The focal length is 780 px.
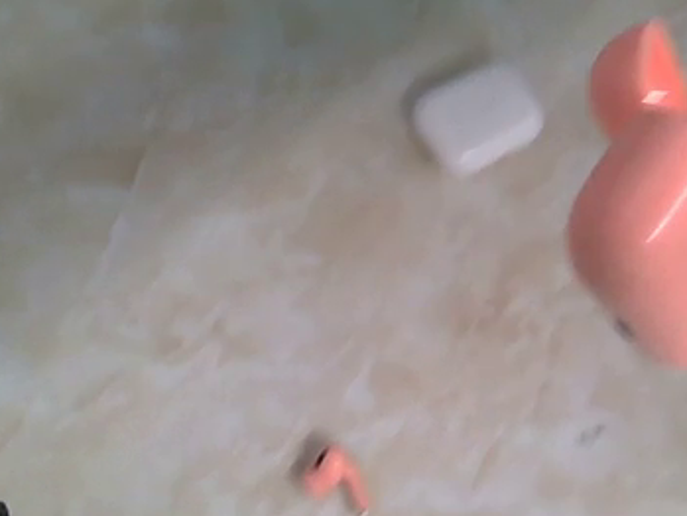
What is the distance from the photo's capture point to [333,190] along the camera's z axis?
361 millimetres

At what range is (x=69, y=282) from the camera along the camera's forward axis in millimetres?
337

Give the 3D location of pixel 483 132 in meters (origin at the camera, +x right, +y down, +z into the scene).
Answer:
(0.065, -0.058, 0.356)

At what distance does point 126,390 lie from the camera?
1.068ft

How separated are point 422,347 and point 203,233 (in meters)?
0.109

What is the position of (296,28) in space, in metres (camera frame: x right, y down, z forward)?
(-0.023, -0.113, 0.385)

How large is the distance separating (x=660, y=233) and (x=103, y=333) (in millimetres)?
260

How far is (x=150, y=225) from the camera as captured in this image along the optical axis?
348mm

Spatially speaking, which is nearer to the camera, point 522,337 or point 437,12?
point 522,337

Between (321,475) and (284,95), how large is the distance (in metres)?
0.177

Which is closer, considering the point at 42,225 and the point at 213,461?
the point at 213,461

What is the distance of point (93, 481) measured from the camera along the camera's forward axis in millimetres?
313

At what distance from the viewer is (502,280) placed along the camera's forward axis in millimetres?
356

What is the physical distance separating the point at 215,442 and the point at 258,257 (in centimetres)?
8.2

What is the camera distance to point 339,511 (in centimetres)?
31.8

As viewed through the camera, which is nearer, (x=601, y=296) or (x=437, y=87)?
(x=601, y=296)

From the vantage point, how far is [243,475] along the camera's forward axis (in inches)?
12.56

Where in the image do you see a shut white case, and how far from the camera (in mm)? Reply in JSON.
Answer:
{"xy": [477, 117], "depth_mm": 358}
